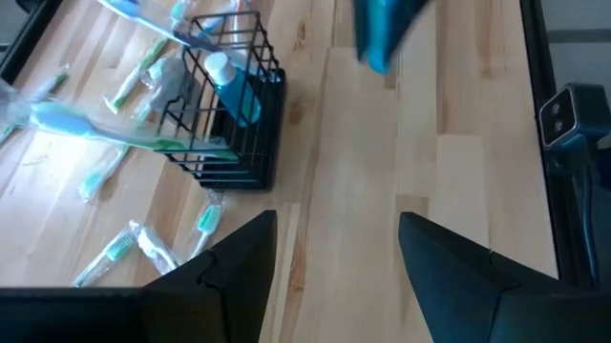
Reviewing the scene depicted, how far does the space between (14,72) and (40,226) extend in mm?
299

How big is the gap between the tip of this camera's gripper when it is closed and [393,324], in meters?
0.208

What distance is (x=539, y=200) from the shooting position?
29.1 centimetres

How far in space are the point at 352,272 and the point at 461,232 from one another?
0.110m

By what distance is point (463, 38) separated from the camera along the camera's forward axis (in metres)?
0.379

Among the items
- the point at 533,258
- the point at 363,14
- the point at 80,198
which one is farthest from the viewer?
the point at 80,198

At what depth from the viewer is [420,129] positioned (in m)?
0.341

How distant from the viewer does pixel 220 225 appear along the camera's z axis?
33.4 centimetres

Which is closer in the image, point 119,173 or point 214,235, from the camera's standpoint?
point 214,235

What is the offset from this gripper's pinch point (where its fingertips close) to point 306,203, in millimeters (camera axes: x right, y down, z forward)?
(-11, 12, 219)

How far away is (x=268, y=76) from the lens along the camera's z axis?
0.340m

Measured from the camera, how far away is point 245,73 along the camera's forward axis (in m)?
0.280

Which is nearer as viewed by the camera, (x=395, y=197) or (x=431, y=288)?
(x=431, y=288)

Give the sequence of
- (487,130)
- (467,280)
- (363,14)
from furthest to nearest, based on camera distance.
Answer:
(487,130)
(363,14)
(467,280)

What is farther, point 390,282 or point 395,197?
point 395,197

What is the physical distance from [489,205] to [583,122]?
0.101m

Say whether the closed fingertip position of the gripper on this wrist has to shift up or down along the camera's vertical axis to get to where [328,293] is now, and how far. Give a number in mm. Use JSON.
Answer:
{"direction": "down", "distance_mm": 93}

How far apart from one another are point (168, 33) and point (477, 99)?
0.328 metres

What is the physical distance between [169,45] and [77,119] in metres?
0.319

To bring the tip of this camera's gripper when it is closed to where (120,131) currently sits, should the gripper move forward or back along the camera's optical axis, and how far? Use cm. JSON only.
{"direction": "forward", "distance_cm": 11.3}

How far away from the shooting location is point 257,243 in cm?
7.9

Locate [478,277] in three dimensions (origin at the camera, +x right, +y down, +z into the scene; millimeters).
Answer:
(34, 21, 62)

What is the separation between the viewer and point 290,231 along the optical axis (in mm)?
319

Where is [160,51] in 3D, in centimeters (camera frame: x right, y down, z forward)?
(-21.9, -18.2, 45.7)

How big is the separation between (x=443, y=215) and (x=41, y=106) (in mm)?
324

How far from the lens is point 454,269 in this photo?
6.9cm

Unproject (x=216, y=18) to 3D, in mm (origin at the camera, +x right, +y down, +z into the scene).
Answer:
(-137, -234, 461)
